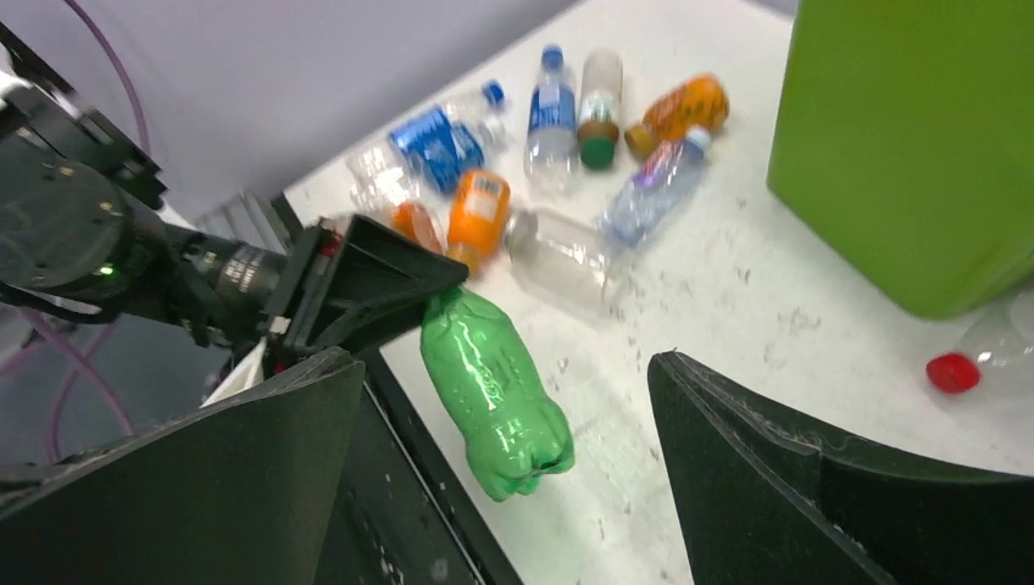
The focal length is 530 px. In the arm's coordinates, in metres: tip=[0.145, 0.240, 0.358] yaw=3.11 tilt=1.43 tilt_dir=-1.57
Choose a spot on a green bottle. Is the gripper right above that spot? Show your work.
Green bottle: pixel (511, 421)
Where the gripper would land: (602, 528)
Gap right in the picture ≈ -0.032 m
Gap up in the picture ≈ 0.031 m
Picture right, in the arm's axes = (cos(yaw), sin(yaw)) = (cos(3.11), sin(3.11)) = (-1.000, 0.032)
Picture up, in the arm's axes = (-sin(yaw), cos(yaw)) = (-0.032, -1.000)
Move = gap right · picture right + gap up · picture up = -0.032 · (-1.000, 0.032) + 0.031 · (-0.032, -1.000) = (0.031, -0.032) m
New position = tip + move = (0.145, 0.240) + (0.031, -0.032) = (0.176, 0.208) m
Length of the move = √(0.031² + (-0.032)²) = 0.045 m
Lined up (within 0.02 m)? 0.045 ≥ 0.02, so no
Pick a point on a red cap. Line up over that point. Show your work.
Red cap: pixel (952, 372)
Where the gripper would land: (602, 528)
Gap right in the picture ≈ 0.288 m
Gap up in the picture ≈ 0.099 m
Picture right, in the arm's axes = (cos(yaw), sin(yaw)) = (cos(3.11), sin(3.11)) = (-1.000, 0.032)
Picture up, in the arm's axes = (-sin(yaw), cos(yaw)) = (-0.032, -1.000)
Move = gap right · picture right + gap up · picture up = 0.288 · (-1.000, 0.032) + 0.099 · (-0.032, -1.000) = (-0.291, -0.090) m
New position = tip + move = (0.145, 0.240) + (-0.291, -0.090) = (-0.146, 0.150) m
Length of the move = √((-0.291)² + (-0.090)²) = 0.305 m
Lined up before moving (within 0.02 m)? 0.305 ≥ 0.02, so no
